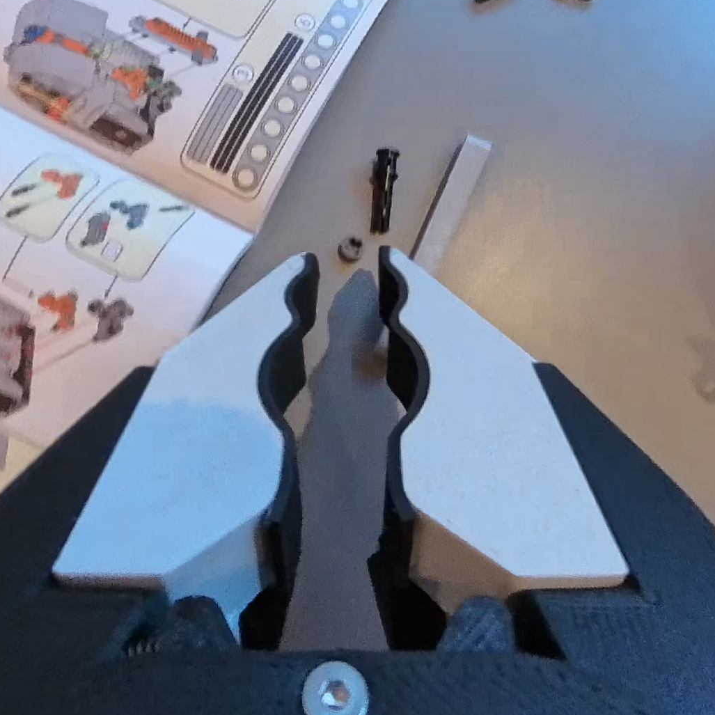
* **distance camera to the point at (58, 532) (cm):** 7.1
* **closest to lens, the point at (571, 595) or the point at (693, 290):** point at (571, 595)
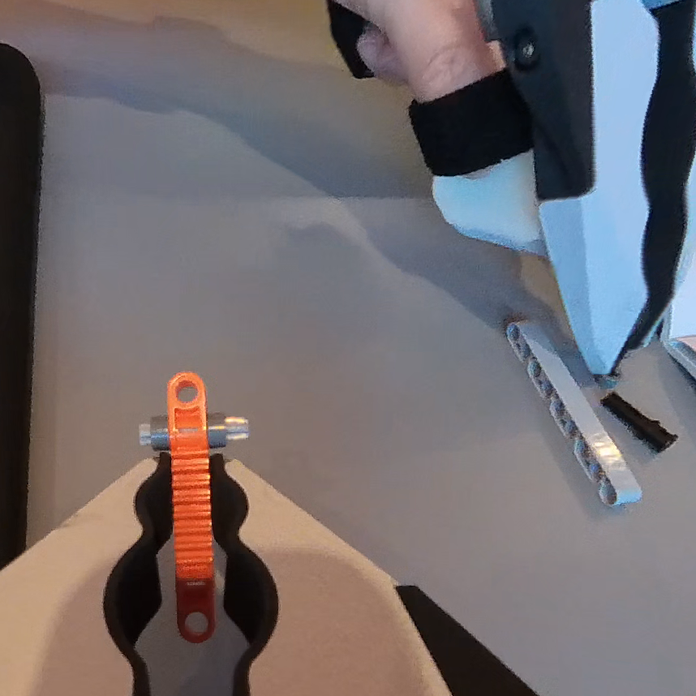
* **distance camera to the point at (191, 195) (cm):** 27.3
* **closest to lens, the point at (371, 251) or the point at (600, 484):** point at (600, 484)
